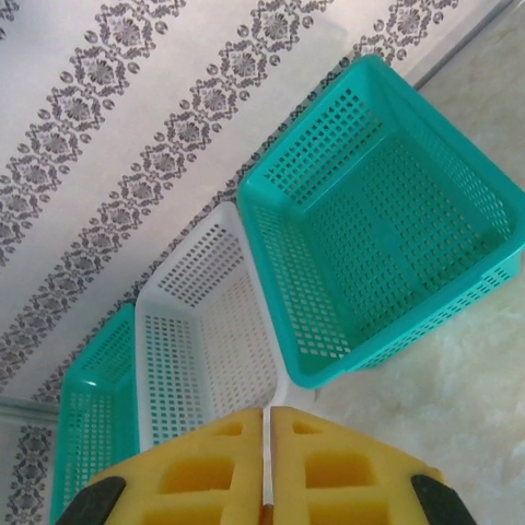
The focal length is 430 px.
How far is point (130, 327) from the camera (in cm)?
79.2
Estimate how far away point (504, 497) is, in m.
0.35
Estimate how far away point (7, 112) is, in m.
0.53
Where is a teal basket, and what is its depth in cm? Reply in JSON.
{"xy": [383, 223], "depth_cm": 54.7}
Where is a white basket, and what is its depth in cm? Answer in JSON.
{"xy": [210, 363], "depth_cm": 69.3}
